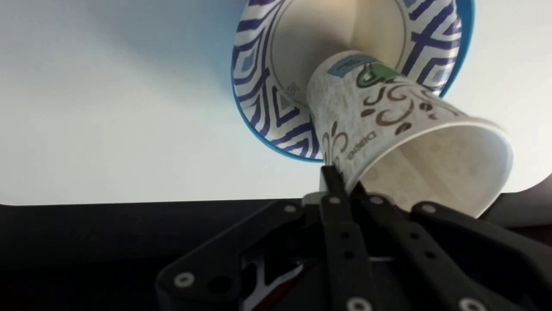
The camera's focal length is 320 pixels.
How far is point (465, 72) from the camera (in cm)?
32.6
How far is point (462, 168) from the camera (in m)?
0.18
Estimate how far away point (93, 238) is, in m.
0.69
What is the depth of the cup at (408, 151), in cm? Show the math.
Physical span ~ 13.2 cm
Edges: (306, 96), (495, 198)
Span in the image = sqrt((495 - 306)**2 + (198 - 96)**2) = 215 px
Distance from the camera = focal length * physical span / span in the image = 320 * 13.2 / 215 = 19.6 cm
